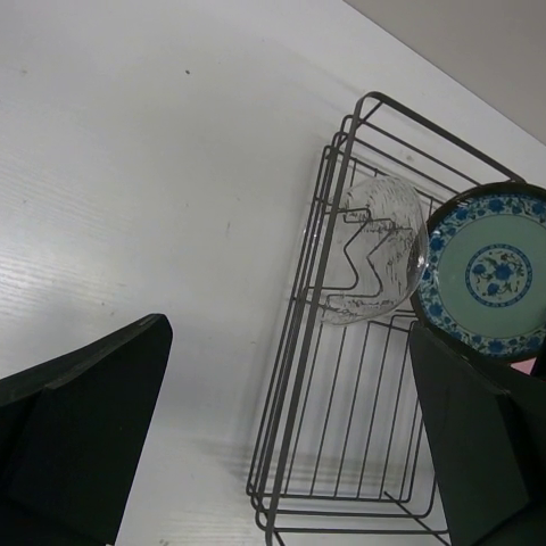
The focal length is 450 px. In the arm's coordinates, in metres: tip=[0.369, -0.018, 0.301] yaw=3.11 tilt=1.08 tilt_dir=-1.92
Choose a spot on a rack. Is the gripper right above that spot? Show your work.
Rack: pixel (342, 465)
Where the gripper would land: (135, 325)
Error right in the picture ≈ 0.225 m
Error up in the picture ≈ -0.154 m
Picture right, in the arm's axes = (cos(yaw), sin(yaw)) = (cos(3.11), sin(3.11)) = (-1.000, 0.032)
Picture up, in the arm's axes = (-sin(yaw), cos(yaw)) = (-0.032, -1.000)
Move = error right · picture right + error up · picture up = 0.225 · (-1.000, 0.032) + (-0.154) · (-0.032, -1.000) = (-0.220, 0.161) m
Goal = tip + move = (0.369, -0.018) + (-0.220, 0.161) = (0.149, 0.143) m
Length of the move = √((-0.220)² + 0.161²) = 0.273 m
Lined up (within 0.02 m)? 0.273 ≥ 0.02, so no
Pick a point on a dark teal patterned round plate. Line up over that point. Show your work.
Dark teal patterned round plate: pixel (512, 250)
Where the gripper would land: (135, 325)
Error right in the picture ≈ 0.266 m
Error up in the picture ≈ 0.064 m
Picture right, in the arm's axes = (cos(yaw), sin(yaw)) = (cos(3.11), sin(3.11)) = (-1.000, 0.032)
Picture up, in the arm's axes = (-sin(yaw), cos(yaw)) = (-0.032, -1.000)
Move = error right · picture right + error up · picture up = 0.266 · (-1.000, 0.032) + 0.064 · (-0.032, -1.000) = (-0.268, -0.055) m
Goal = tip + move = (0.369, -0.018) + (-0.268, -0.055) = (0.101, -0.073) m
Length of the move = √((-0.268)² + (-0.055)²) = 0.274 m
Already lined up (within 0.02 m)? 0.274 ≥ 0.02, so no
